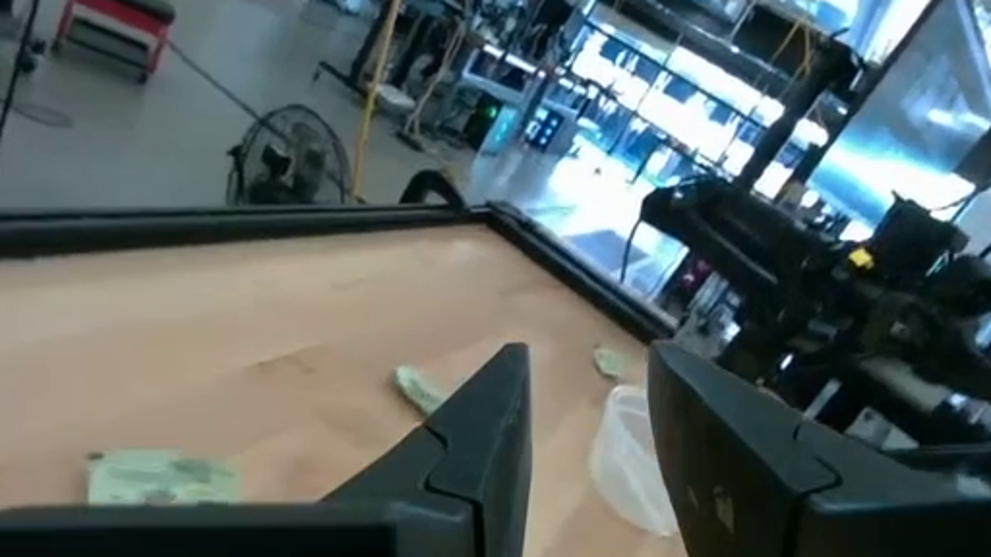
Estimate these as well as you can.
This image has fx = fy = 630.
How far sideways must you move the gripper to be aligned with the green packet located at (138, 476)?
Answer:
170 millimetres left.
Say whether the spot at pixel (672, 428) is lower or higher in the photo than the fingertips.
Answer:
Lower.
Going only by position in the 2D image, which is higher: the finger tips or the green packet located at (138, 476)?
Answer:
The finger tips.
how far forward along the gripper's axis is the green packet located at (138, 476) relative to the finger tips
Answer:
111 millimetres.
